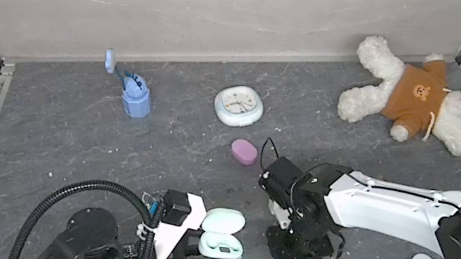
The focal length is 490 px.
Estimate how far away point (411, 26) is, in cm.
119.3
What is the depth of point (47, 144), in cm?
107.6
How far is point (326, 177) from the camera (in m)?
0.694
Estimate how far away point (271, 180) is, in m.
0.780
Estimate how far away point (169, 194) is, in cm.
58.0
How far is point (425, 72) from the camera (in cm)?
108.2
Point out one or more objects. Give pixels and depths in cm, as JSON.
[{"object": "pink earbud case", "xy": [242, 150], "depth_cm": 104.0}, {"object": "white round bowl", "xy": [235, 105], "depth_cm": 111.3}, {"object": "white teddy bear brown shirt", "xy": [419, 97], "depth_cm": 105.7}]
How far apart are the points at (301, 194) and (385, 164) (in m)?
0.429
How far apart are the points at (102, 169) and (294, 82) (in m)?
0.494
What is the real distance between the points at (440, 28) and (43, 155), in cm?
97.7
